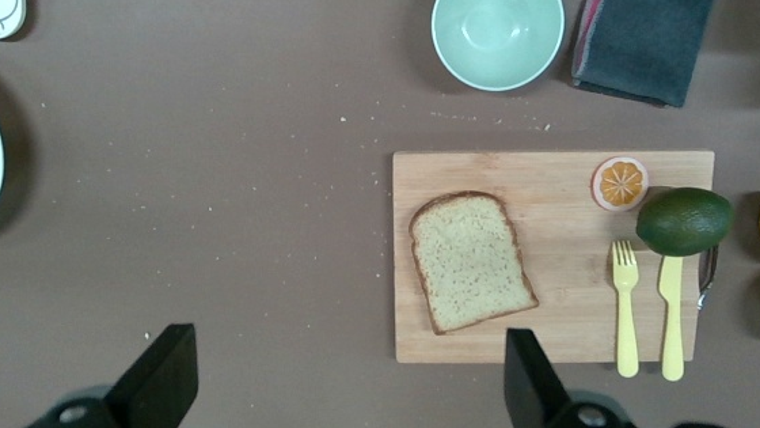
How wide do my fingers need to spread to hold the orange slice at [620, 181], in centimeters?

5.7 centimeters

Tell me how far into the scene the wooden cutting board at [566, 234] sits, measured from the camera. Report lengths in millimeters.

551 millimeters

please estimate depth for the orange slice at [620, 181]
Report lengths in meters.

0.534 meters

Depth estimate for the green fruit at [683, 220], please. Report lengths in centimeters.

48.5 centimeters

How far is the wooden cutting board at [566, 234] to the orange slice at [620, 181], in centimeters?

7.7 centimeters

